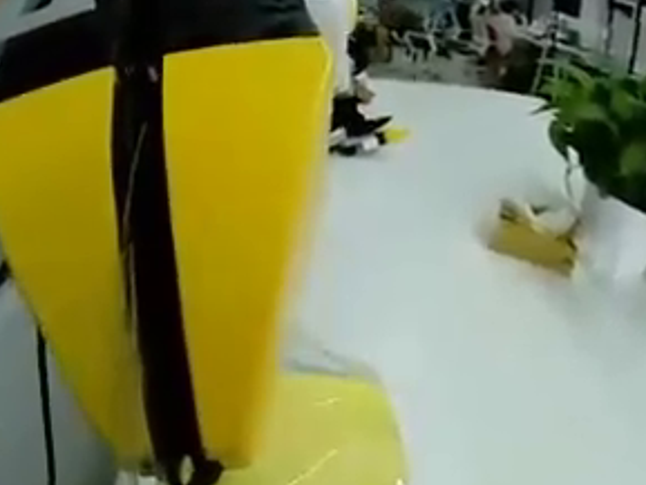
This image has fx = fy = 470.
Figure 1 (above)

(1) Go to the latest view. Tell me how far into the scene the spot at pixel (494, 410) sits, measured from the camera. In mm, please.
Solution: 424 mm
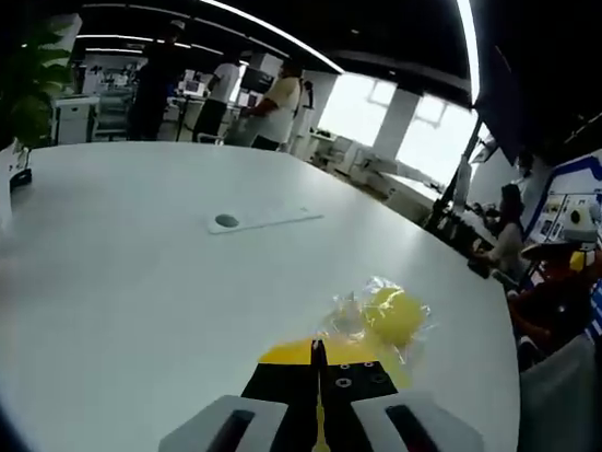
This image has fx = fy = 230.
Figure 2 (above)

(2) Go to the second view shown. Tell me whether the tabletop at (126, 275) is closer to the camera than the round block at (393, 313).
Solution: Yep
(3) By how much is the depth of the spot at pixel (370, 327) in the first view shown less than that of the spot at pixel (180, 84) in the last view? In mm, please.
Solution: 2002 mm
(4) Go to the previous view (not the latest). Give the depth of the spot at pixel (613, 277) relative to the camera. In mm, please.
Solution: 636 mm
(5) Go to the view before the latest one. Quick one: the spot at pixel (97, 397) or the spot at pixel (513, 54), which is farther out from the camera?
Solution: The spot at pixel (513, 54)
